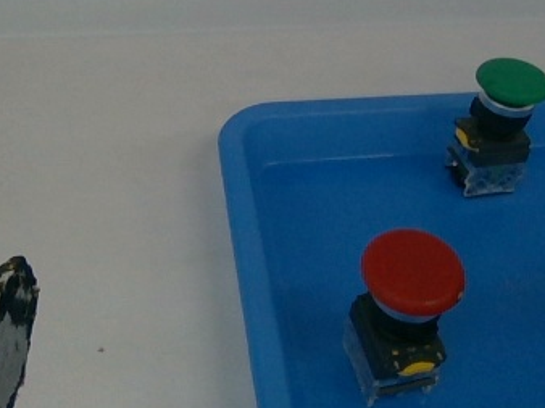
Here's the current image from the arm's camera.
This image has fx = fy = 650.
Prompt: Where's the green button at (516, 83) relative to the claw, left or right?
Response: Right

Prompt: If we only count the gripper's forward direction, how far is the red button at (411, 274) from the fingertips?
Response: 10.3 cm

Prompt: What's the remaining forward stroke to the green button at (516, 83)?
Response: 23.0 cm

Prompt: Operator check: the red button at (411, 274) left or right of TCP?
Response: Right

